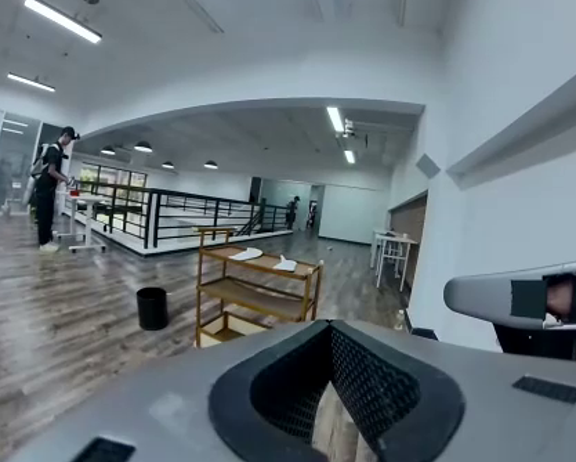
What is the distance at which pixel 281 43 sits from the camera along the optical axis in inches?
77.70

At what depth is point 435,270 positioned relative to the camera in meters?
1.43

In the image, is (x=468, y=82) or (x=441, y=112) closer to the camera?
(x=468, y=82)

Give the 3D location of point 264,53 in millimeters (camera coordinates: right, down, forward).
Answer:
(-363, -2125, 2065)

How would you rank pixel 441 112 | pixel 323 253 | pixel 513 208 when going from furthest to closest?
pixel 323 253 > pixel 441 112 > pixel 513 208

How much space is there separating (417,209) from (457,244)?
1.69 m

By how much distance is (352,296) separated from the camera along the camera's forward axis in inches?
95.68

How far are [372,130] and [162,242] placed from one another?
4.43 meters

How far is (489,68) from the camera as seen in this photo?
2.106 feet

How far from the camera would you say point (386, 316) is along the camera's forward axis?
6.311 feet

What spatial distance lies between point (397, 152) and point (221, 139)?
5221mm

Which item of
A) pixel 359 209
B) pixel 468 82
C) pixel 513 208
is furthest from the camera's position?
pixel 359 209

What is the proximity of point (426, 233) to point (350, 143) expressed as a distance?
12.583 feet

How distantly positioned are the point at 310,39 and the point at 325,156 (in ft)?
14.72

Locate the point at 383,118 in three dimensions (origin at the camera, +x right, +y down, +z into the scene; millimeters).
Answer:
(1822, -2235, 3496)

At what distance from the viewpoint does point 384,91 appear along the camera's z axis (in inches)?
62.63

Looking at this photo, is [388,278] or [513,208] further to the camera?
[388,278]

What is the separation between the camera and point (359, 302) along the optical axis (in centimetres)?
227.4

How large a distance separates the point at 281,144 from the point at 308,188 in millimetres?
1694

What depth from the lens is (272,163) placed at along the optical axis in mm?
6167

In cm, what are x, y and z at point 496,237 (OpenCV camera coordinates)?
(115.8, 5.4, 82.9)

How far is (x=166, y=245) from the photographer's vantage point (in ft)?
11.02

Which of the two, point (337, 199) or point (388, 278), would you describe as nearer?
point (388, 278)
